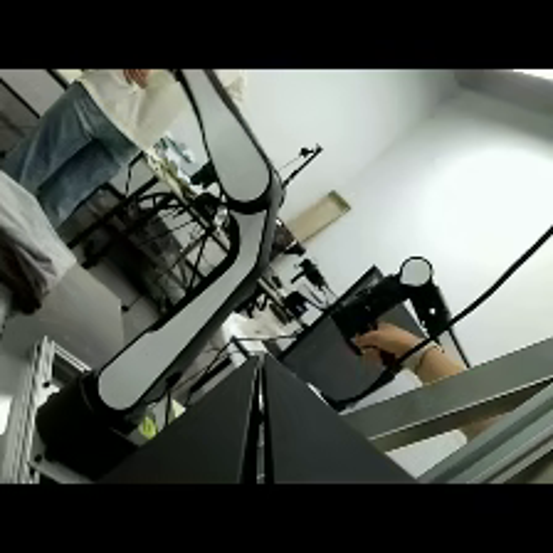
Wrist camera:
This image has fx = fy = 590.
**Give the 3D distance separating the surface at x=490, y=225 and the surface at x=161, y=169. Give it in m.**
The distance is about 2.07 metres.

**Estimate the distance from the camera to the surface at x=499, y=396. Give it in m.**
About 0.34 metres.

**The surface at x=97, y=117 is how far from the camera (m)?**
Looks like 1.97 metres.

